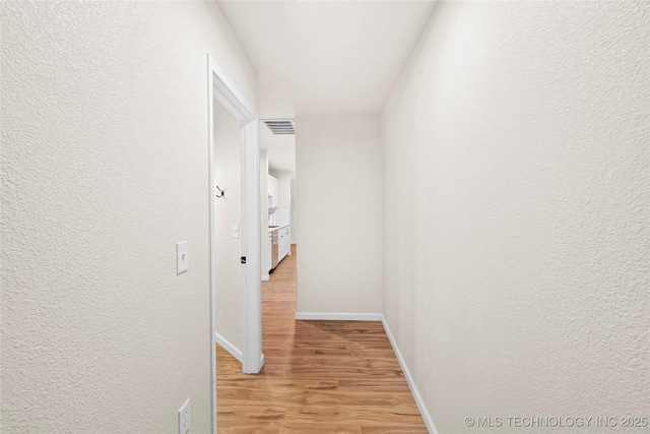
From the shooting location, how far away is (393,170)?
2834 mm

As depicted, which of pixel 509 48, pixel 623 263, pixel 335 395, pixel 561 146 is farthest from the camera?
pixel 335 395

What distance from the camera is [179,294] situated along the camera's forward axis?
4.07 feet

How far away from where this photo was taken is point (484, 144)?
1.14 m

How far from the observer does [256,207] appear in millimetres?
2428

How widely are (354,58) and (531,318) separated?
197cm

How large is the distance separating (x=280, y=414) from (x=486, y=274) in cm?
166

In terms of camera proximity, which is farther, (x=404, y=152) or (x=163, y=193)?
(x=404, y=152)

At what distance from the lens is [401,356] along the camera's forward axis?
2570 mm

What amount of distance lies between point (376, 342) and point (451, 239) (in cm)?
195

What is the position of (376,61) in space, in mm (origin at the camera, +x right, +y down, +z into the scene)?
(380, -1153, 2215)

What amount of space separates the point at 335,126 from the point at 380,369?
104 inches

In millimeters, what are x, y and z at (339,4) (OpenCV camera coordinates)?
(78, -1125, 1582)

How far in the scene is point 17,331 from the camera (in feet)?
1.97

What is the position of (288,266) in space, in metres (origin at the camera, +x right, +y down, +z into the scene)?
(-0.87, 1.20, 7.18)

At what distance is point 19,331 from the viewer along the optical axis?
1.98 ft

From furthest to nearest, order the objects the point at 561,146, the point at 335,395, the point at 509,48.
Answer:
the point at 335,395, the point at 509,48, the point at 561,146

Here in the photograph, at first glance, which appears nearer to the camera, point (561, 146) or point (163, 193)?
point (561, 146)

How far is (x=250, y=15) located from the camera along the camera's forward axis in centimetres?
167

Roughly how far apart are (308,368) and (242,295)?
849 millimetres

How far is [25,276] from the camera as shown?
617 millimetres

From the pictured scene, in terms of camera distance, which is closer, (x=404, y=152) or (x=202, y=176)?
(x=202, y=176)

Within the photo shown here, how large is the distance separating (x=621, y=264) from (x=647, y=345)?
0.51 feet
